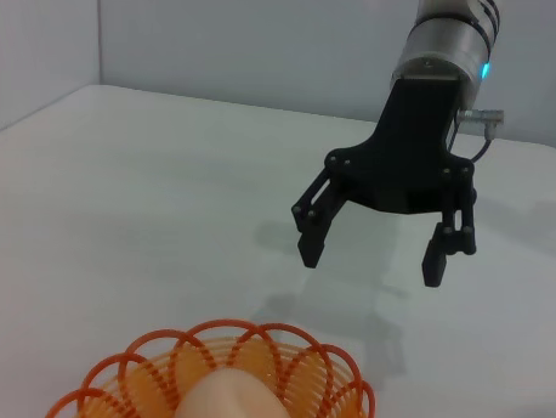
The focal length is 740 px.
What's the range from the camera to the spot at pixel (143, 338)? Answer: 37.2 centimetres
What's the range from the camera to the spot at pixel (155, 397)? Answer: 36.8 centimetres
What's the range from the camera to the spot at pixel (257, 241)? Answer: 59.4 centimetres
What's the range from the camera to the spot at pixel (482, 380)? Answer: 45.4 centimetres
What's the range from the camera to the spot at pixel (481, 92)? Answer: 88.1 centimetres
